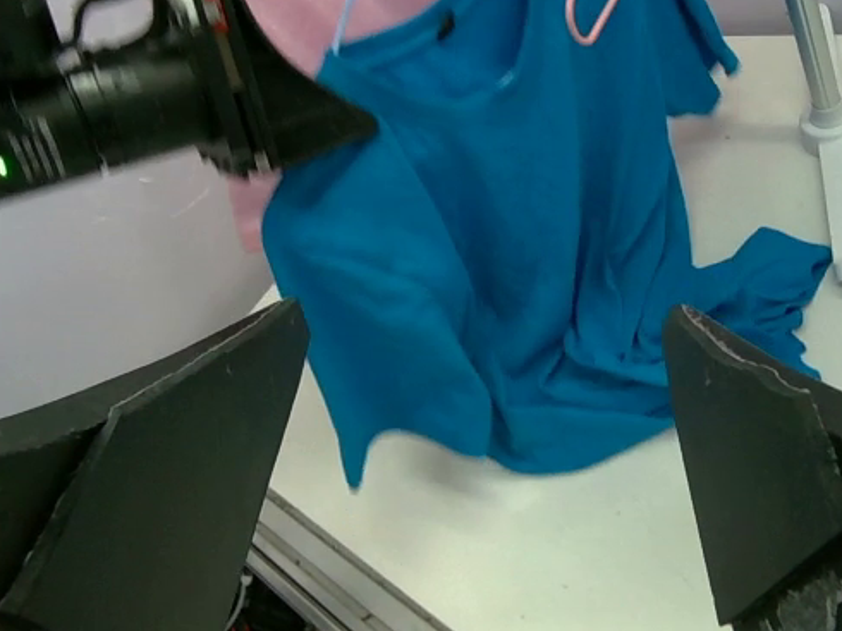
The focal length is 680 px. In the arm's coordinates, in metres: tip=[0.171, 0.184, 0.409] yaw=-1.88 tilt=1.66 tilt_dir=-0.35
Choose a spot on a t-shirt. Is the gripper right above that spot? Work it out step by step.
T-shirt: at (511, 202)
Spot straight below the gripper: below the picture
Error right in the picture ≈ -0.090 m
Error up in the picture ≈ 0.287 m
Picture right, in the arm's axes = (cos(yaw), sin(yaw)) = (cos(-1.88), sin(-1.88)) = (-0.304, -0.953)
Picture up, in the arm's axes = (-sin(yaw), cos(yaw)) = (0.953, -0.304)
Move = error right * picture right + error up * picture up = -0.090 * (-0.304, -0.953) + 0.287 * (0.953, -0.304) = (0.301, -0.001) m
Goal = tip + move = (0.171, 0.184) + (0.301, -0.001) = (0.472, 0.183) m
Length of the move = sqrt(0.301^2 + (-0.001)^2) = 0.301 m
Lined up (within 0.02 m)? 0.301 >= 0.02, so no
